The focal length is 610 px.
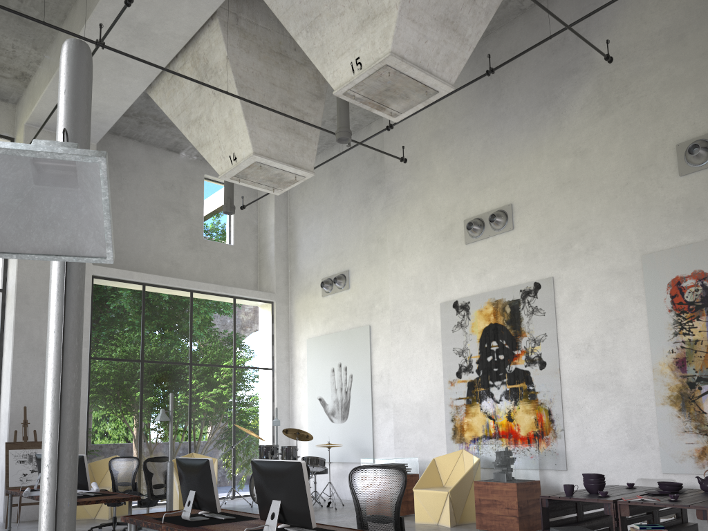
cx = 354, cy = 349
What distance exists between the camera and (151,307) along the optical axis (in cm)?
3293

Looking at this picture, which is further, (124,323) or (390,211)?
(124,323)

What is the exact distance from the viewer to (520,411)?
32.5 ft

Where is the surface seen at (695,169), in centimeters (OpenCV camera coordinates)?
(456, -242, 811)

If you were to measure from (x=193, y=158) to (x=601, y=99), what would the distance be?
33.3 feet

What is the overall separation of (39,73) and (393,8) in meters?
7.93

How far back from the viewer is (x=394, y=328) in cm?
1229

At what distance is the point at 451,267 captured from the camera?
11.3 m

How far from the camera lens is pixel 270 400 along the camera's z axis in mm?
35730

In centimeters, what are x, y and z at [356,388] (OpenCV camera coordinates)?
(5, 88, 1367)

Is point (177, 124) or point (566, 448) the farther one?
point (177, 124)

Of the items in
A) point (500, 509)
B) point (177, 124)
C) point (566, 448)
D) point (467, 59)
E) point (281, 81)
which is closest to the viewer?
point (467, 59)

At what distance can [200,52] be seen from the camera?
9.84m

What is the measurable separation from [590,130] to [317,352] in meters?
7.95

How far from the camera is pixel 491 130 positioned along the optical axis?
10780 millimetres

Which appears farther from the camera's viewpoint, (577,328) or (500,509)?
(577,328)

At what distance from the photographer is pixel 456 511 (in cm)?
951

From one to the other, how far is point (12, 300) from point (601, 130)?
1098 centimetres

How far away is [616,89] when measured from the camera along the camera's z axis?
906cm

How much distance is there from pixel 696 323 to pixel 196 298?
30029mm

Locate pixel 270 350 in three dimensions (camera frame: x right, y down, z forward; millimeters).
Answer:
(-4999, 13, 36440)

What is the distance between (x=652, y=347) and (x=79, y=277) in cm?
866

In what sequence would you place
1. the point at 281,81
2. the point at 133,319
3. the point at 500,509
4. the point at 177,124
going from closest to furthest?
the point at 500,509
the point at 281,81
the point at 177,124
the point at 133,319
